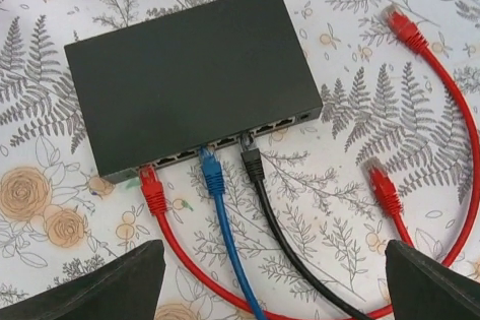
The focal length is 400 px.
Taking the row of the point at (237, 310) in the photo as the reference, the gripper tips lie above it.
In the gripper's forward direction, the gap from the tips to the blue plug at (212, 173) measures 10.8cm.
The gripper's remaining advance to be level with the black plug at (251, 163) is 11.5cm.
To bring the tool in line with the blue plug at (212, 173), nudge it left.
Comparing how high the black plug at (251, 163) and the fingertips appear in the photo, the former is higher.
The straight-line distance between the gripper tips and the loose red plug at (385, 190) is 15.2cm.
